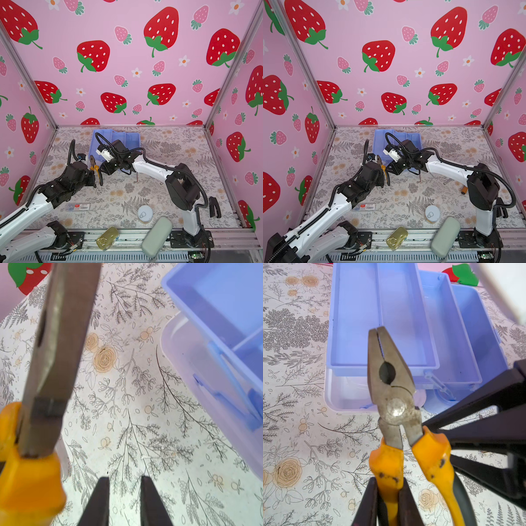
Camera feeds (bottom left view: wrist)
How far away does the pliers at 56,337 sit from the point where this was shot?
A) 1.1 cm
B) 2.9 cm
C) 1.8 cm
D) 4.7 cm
D

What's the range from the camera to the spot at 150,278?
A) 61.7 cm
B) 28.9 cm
B

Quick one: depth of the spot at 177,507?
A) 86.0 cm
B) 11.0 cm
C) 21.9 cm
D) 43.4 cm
C

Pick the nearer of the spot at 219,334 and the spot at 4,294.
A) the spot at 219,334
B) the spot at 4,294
A

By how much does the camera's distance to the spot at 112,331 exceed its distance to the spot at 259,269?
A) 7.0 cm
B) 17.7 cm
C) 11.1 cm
B

